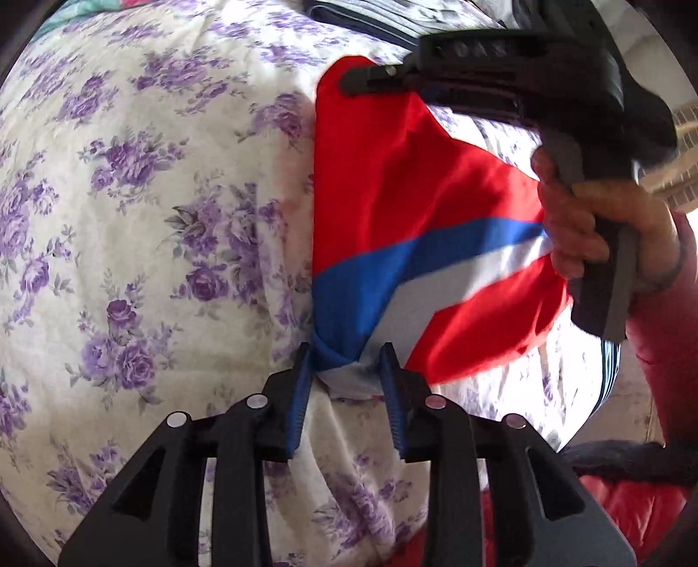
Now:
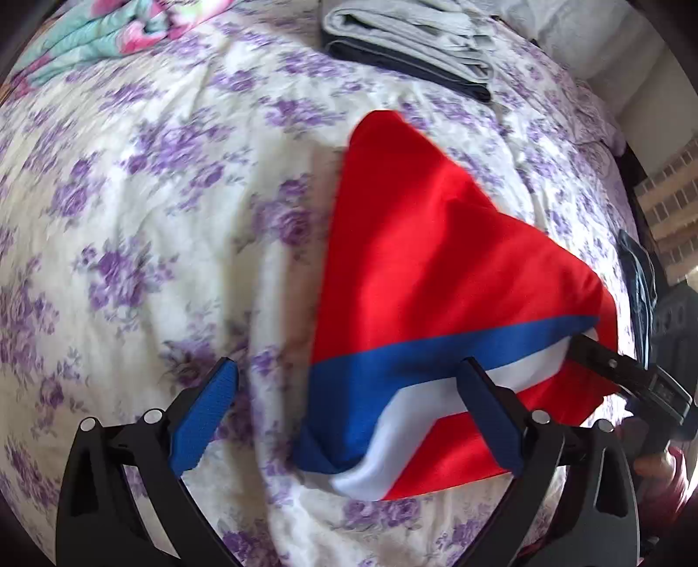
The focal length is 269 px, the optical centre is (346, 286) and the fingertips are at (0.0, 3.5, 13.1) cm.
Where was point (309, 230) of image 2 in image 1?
[300, 129]
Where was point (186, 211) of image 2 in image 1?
[194, 113]
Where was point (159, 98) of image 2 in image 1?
[164, 37]
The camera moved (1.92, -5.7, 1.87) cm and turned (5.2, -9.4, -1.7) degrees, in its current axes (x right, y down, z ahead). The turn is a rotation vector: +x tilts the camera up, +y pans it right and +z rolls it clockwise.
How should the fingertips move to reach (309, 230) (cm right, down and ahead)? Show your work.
Match in image 1: (300, 129)
Lens distortion: too large to triangulate
Depth by eye ≈ 14.3 cm
Right of the camera = (x - centre x) × depth / focal length = (309 - 346) × 14.3 / 269 = -2.0 cm
Down from the camera = (y - centre y) × depth / focal length = (230 - 286) × 14.3 / 269 = -3.0 cm
Offset = (right, down, depth) - fingertips = (-2.0, -3.0, 14.3) - (0.0, 3.5, 13.1) = (-2.0, -6.5, 1.2) cm
Would closing now pinch that exact spot? no
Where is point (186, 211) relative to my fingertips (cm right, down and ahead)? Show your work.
Match in image 1: (194, 113)
Lens distortion: too large to triangulate
Depth by eye ≈ 12.6 cm
Right of the camera ≈ -8.9 cm
Down from the camera ≈ -4.2 cm
Offset = (right, down, depth) - fingertips = (-8.9, -4.2, 12.6) - (0.0, 3.5, 13.1) = (-8.9, -7.7, -0.5) cm
Would closing now pinch that exact spot? no
